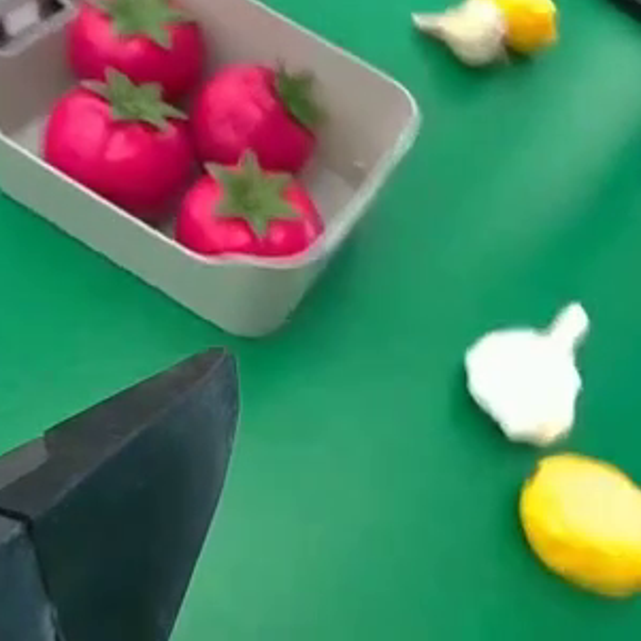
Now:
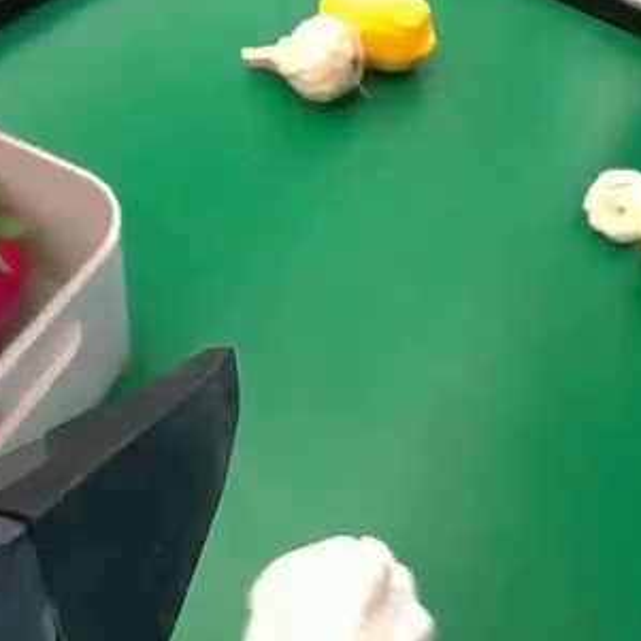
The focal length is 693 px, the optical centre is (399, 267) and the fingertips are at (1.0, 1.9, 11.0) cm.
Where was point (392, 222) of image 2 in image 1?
[524, 155]
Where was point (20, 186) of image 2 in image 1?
[329, 81]
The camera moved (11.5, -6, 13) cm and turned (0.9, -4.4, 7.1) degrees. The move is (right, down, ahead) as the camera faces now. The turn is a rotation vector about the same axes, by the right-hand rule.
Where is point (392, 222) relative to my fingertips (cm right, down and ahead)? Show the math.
Same point in image 1: (524, 155)
Lens distortion: small
Without the rotation = (524, 155) rotated by (-0.9, 4.4, -7.1) degrees = (565, 146)
Shift in x = 565 - 392 = 173 px
Pixels from centre = 565 - 399 = 166 px
Depth = (focal length × move right - pixels from centre × move ahead) / shift = (693 × 11.5 - 166 × 13) / 173 = (7969.5 - 2158) / 173 = 5811.5 / 173 = 33.6 cm
Right of the camera = (x - centre x) × depth / focal length = (392 - 399) × 33.6 / 693 = -0.3 cm
Down from the camera = (y - centre y) × depth / focal length = (222 - 267) × 33.6 / 693 = -2.2 cm
Offset = (right, down, depth) - fingertips = (-0.3, -2.2, 33.6) - (1.0, 1.9, 11.0) = (-1.3, -4.1, 22.6) cm
Between the fingers? no
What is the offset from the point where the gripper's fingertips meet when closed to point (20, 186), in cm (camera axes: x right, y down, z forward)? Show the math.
Same point in image 1: (329, 81)
Lens distortion: small
Without the rotation = (329, 81) rotated by (-0.9, 4.4, -7.1) degrees = (361, 100)
Shift in x = 361 - 20 = 341 px
Pixels from centre = 361 - 399 = -38 px
Depth = (focal length × move right - pixels from centre × move ahead) / shift = (693 × 11.5 - (-38) × 13) / 341 = (7969.5 - (-494)) / 341 = 8463.5 / 341 = 24.8 cm
Right of the camera = (x - centre x) × depth / focal length = (20 - 399) × 24.8 / 693 = -13.6 cm
Down from the camera = (y - centre y) × depth / focal length = (186 - 267) × 24.8 / 693 = -2.9 cm
Offset = (right, down, depth) - fingertips = (-13.6, -2.9, 24.8) - (1.0, 1.9, 11.0) = (-14.6, -4.8, 13.8) cm
Between the fingers? no
